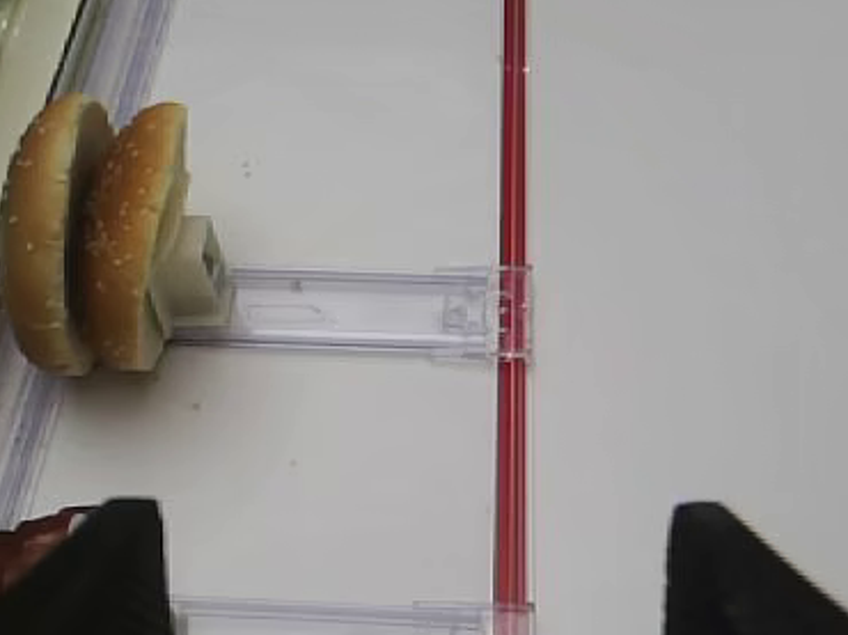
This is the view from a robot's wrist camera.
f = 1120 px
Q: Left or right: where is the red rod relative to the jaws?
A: Right.
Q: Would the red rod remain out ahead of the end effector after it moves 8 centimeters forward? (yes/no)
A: Yes.
